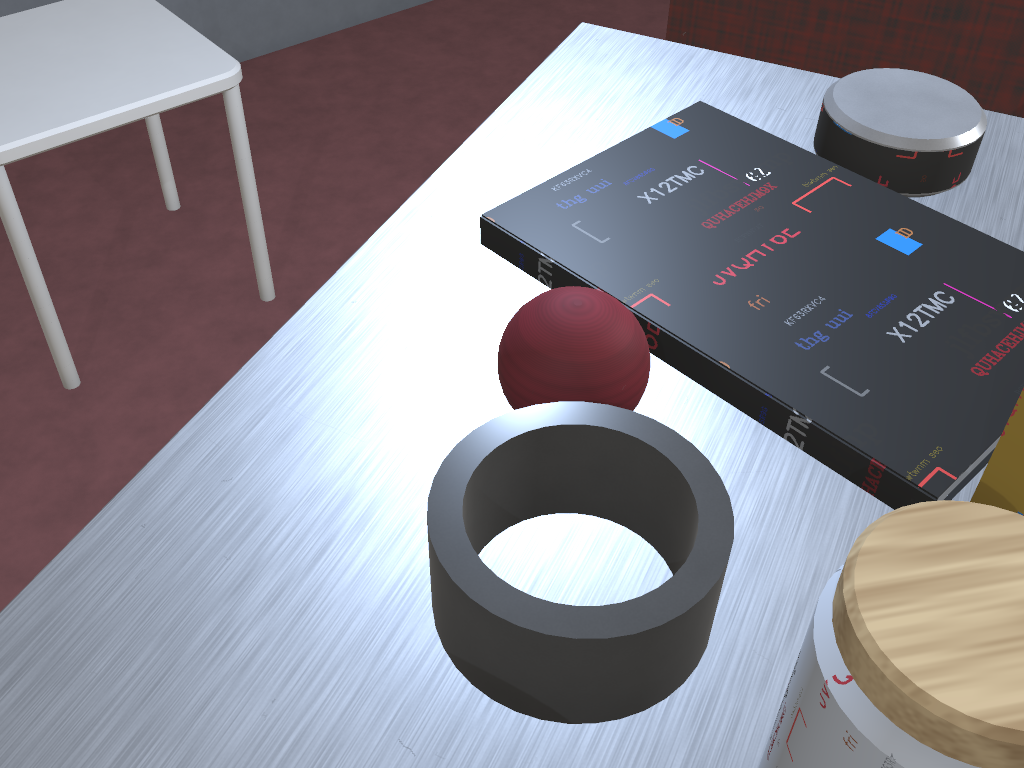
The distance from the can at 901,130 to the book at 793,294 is 0.137 meters.
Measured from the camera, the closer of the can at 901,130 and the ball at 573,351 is the ball.
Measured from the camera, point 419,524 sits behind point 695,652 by 0.054 meters.
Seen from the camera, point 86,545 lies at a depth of 0.391 meters.
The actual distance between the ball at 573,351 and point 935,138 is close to 0.270 meters.
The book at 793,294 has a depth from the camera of 0.478 meters.
